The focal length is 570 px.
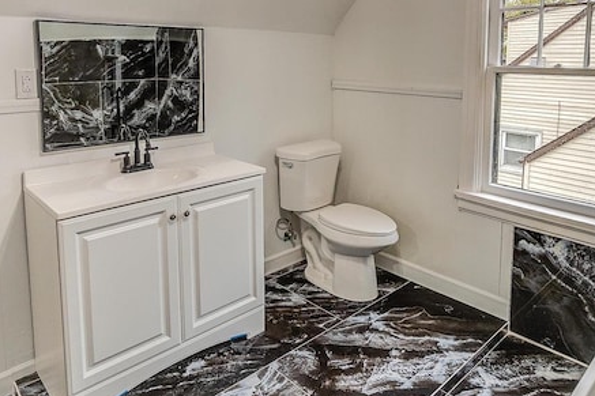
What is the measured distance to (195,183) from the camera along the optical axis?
2.37 metres

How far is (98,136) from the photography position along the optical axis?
98.1 inches

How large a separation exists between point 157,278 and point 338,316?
1040 millimetres

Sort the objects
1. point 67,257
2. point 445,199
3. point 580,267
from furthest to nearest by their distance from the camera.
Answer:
point 445,199, point 580,267, point 67,257

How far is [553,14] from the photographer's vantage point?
2.46 metres

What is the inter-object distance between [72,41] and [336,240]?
1.57 meters

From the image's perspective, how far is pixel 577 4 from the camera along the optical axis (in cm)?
236

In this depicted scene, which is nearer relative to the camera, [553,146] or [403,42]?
[553,146]

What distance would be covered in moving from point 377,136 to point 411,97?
0.34 metres

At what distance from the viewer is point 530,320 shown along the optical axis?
2694 millimetres

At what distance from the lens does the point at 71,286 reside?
202 centimetres

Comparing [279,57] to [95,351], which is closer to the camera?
[95,351]

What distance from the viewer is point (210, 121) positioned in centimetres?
295

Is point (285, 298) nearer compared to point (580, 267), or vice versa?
point (580, 267)

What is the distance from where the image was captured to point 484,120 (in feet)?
9.11

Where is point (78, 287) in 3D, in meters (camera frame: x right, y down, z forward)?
(-0.79, 0.32, 2.04)

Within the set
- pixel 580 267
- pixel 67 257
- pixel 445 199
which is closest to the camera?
pixel 67 257

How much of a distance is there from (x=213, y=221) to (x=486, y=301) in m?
1.49

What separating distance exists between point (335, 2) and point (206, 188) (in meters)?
1.48

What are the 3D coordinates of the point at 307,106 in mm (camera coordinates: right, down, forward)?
(58, -549, 3440)

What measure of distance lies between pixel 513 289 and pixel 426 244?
0.57 meters

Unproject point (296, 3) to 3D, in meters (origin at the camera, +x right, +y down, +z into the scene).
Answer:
(-0.01, -1.04, 3.06)

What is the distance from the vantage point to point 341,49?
11.4 ft
